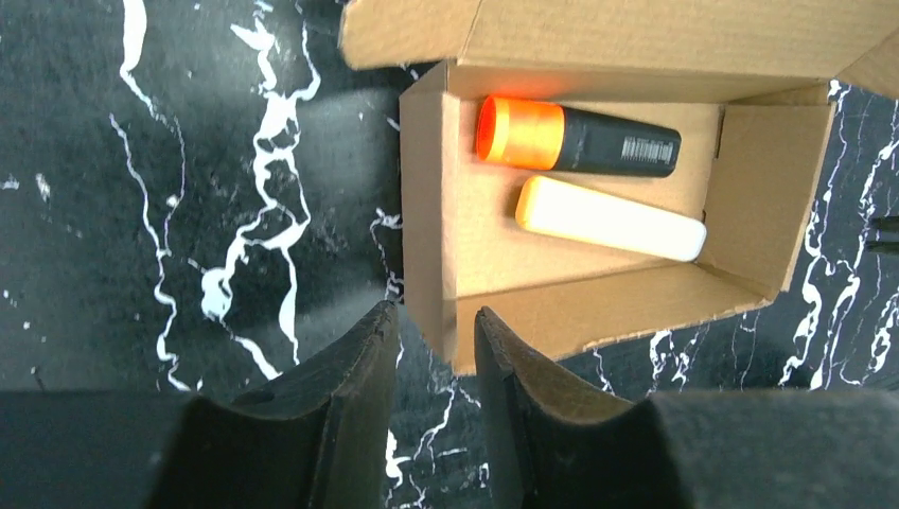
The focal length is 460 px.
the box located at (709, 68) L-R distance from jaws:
right 9.9 centimeters
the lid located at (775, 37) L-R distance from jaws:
right 11.9 centimeters
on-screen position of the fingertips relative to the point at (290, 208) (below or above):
below
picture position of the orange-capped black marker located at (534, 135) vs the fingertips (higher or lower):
higher
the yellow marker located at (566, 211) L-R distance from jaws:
right 5.7 centimeters
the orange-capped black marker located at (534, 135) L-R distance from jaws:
right 4.0 centimeters
